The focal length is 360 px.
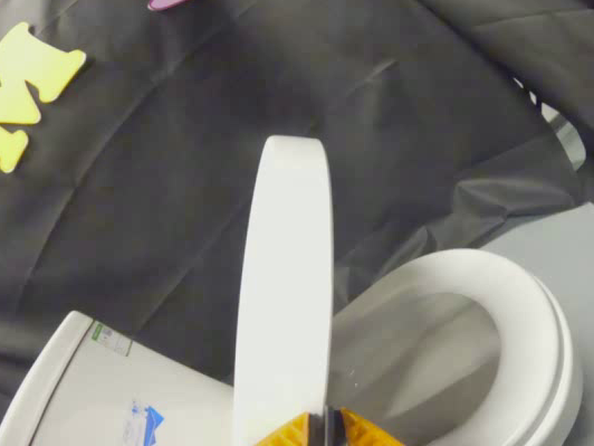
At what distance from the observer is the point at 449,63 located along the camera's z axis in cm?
81.1

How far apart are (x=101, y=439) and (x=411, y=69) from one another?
43.16 inches

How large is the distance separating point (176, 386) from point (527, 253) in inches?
34.26

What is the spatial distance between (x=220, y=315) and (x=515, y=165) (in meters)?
1.065

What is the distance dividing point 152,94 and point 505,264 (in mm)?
880

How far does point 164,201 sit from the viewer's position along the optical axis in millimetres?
937

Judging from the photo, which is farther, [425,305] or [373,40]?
[373,40]

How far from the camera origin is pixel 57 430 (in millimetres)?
279

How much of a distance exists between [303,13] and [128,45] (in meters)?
0.449

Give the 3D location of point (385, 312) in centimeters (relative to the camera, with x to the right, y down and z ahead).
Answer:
(10.9, 12.5, 42.1)

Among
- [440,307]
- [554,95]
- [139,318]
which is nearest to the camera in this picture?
[440,307]

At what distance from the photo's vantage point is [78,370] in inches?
15.33

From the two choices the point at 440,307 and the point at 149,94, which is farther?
the point at 149,94

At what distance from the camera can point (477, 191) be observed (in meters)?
0.996

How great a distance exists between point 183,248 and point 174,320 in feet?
0.933

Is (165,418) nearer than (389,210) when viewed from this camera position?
Yes

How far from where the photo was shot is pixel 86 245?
0.911m

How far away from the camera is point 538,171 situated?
2.908ft

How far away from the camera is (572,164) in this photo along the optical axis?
85.5 cm

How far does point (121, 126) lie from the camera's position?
82.8cm

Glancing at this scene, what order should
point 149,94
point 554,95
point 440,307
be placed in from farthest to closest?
1. point 149,94
2. point 554,95
3. point 440,307

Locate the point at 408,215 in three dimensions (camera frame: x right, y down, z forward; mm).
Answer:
(342, -34, 1084)

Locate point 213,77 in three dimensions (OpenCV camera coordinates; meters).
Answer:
(-0.217, -0.437, 0.845)
